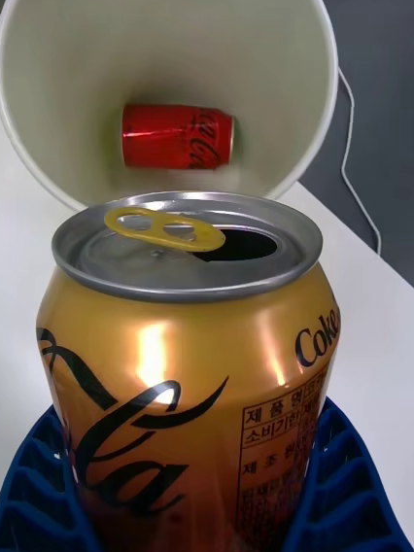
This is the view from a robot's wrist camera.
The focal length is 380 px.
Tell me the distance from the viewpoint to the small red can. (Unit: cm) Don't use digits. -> Thirty-nine centimetres.
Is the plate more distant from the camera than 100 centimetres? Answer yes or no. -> No plate in view.
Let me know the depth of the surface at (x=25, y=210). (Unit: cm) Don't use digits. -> Forty-four centimetres.
